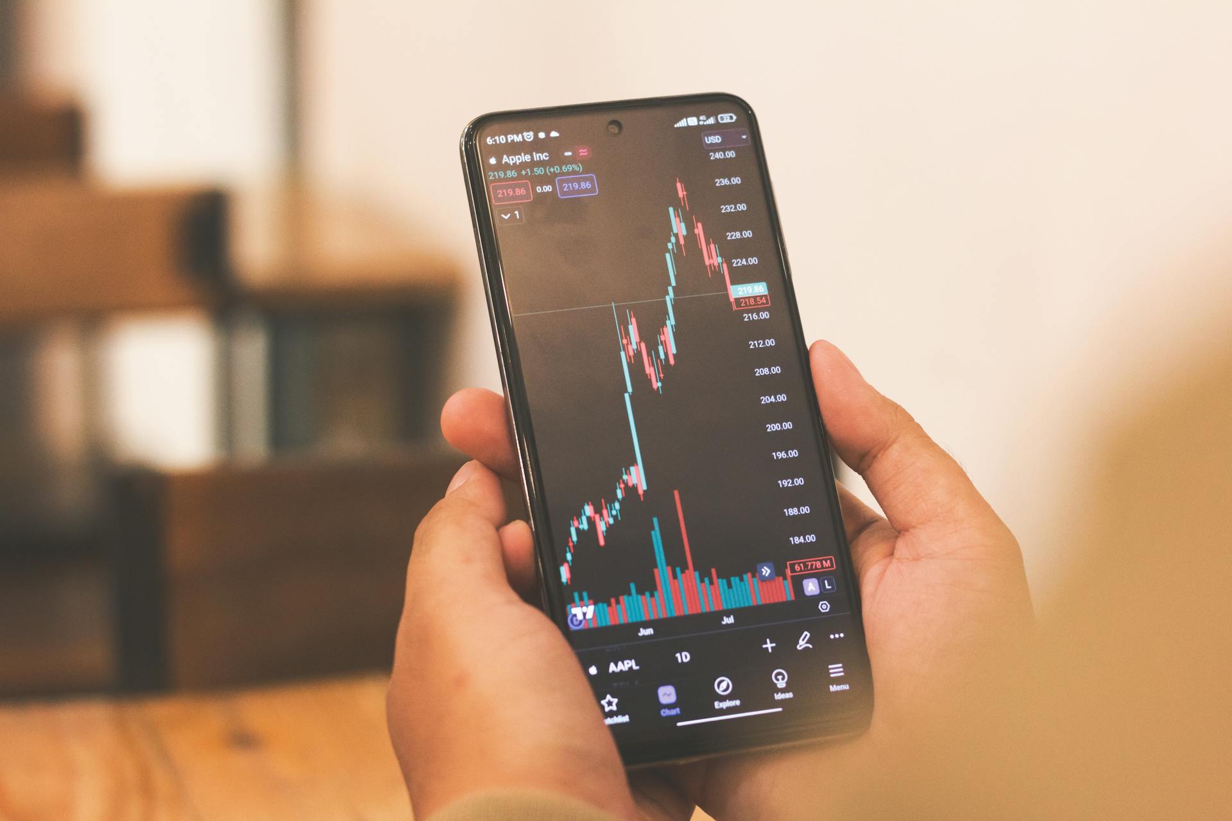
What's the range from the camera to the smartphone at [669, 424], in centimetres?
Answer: roughly 41.0 cm
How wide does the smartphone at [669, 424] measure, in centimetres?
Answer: roughly 7.2 cm
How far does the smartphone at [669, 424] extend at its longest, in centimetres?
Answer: roughly 15.8 cm
